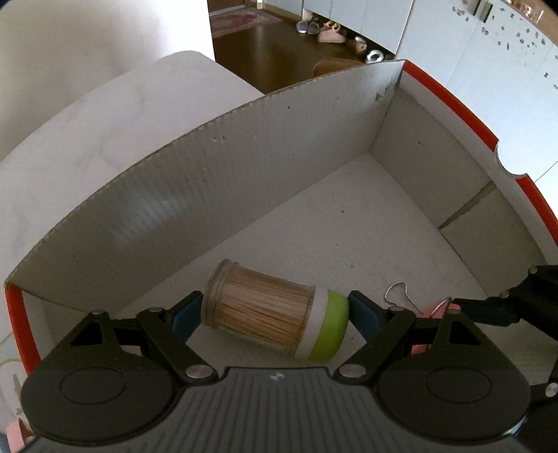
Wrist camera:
Q1. Which is the more distant of the surface at (283, 442) and the brown wooden floor near (279, 45)?
A1. the brown wooden floor near (279, 45)

Q2. I wonder if the white table near (87, 132) is further away from the camera than the white cardboard box near (209, 181). Return a boolean.
A2. true

Q3. Does the camera see the surface at (359, 242) from a shorter distance than the surface at (68, 229)? Return a boolean.
A3. false

